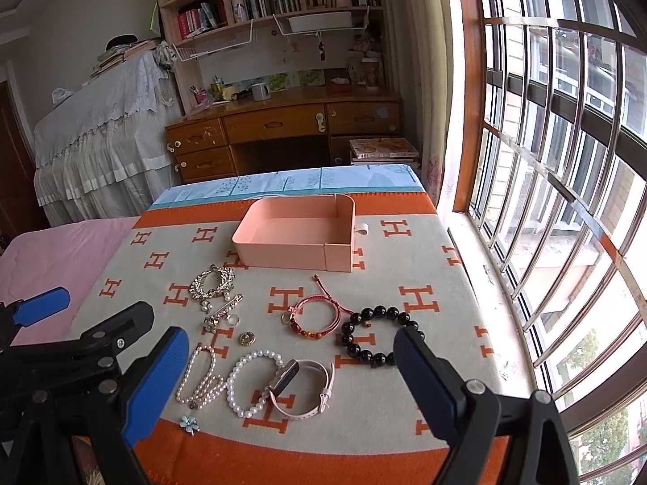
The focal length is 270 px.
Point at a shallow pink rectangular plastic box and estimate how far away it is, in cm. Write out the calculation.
Pixel: (303, 232)
Endpoints: (238, 226), (354, 233)
Span in pixels = √((354 - 238)² + (233 - 226)²) = 116 px
Actual span ≈ 18.6 cm
Distance from the camera = focal length · actual span / span in pixels = 270 · 18.6 / 116 = 43.3 cm
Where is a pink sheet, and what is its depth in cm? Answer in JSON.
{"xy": [70, 254], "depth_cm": 81.3}
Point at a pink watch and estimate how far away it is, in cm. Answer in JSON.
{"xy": [291, 369], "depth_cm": 26.3}
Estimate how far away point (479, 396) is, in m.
0.060
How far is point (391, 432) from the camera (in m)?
0.208
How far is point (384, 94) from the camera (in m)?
1.026
